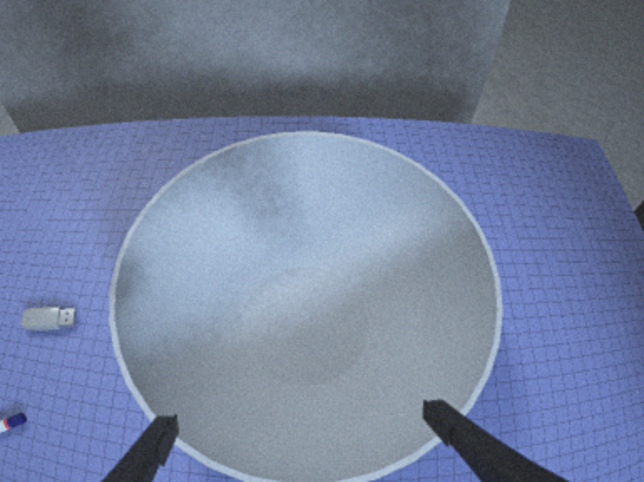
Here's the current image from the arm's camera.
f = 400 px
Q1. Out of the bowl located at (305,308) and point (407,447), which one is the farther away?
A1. Farther: the bowl located at (305,308)

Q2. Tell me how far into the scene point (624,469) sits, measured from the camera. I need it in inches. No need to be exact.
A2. Around 8 in.

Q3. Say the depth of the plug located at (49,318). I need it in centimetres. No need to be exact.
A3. 22 cm from the camera.

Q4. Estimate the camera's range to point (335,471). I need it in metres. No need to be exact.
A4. Roughly 0.16 m from the viewpoint.

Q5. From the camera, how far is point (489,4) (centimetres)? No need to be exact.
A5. Somewhere near 53 cm.

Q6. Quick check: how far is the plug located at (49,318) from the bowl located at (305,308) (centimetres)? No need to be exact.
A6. The distance is about 18 cm.

